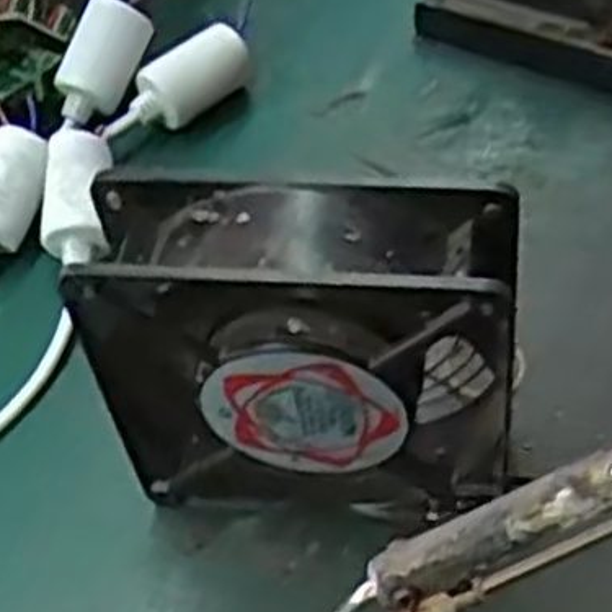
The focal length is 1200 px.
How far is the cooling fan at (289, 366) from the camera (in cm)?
36.3
